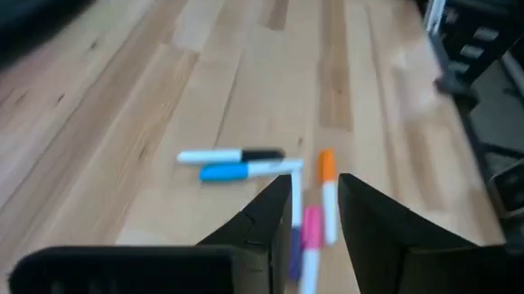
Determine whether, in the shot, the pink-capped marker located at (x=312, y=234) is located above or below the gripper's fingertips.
below
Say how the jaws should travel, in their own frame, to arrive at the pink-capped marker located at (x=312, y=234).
0.005 m to the right; 0.087 m down; 0.084 m forward
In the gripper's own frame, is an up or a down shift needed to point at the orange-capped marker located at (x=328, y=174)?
down
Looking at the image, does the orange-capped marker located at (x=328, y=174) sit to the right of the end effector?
yes
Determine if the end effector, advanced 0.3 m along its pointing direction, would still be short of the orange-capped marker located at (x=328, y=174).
no
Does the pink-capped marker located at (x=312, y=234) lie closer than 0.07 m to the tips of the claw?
no
